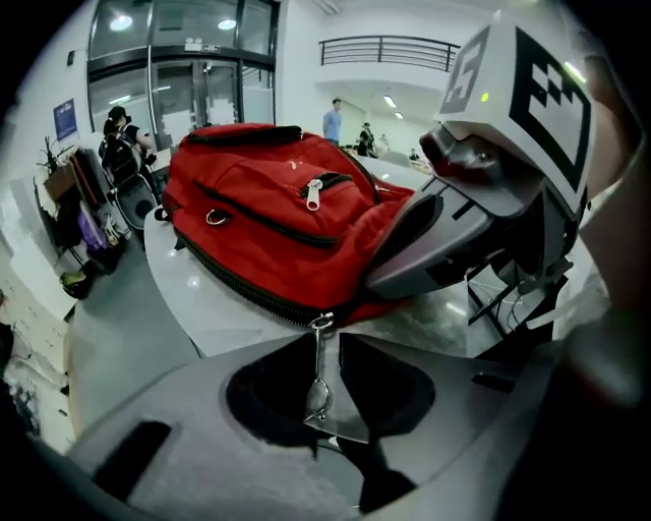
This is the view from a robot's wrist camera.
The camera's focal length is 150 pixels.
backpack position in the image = (274, 214)
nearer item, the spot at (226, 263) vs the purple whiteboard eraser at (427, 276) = not in view
